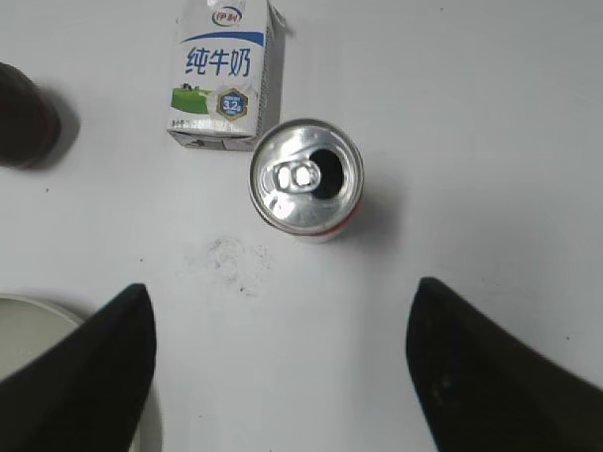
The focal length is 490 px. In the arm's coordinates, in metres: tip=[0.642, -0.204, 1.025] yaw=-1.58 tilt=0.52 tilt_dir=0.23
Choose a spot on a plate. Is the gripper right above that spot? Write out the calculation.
Plate: at (13, 329)
Spot straight below the gripper: (322, 279)
Error right in the image ≈ -0.232 m
Error up in the image ≈ -0.035 m
Image right, in the arm's axes = (cos(yaw), sin(yaw)) = (cos(-1.58), sin(-1.58)) = (-0.009, -1.000)
Image up, in the arm's axes = (-sin(yaw), cos(yaw)) = (1.000, -0.009)
Move = error right × image right + error up × image up = -0.232 × (-0.009, -1.000) + (-0.035) × (1.000, -0.009) = (-0.033, 0.232) m
New position = tip + move = (0.642, -0.204) + (-0.033, 0.232) = (0.609, 0.028) m
Distance to move = √((-0.033)² + 0.232²) = 0.234 m
Lined up (within 0.02 m)? 0.234 ≥ 0.02, so no
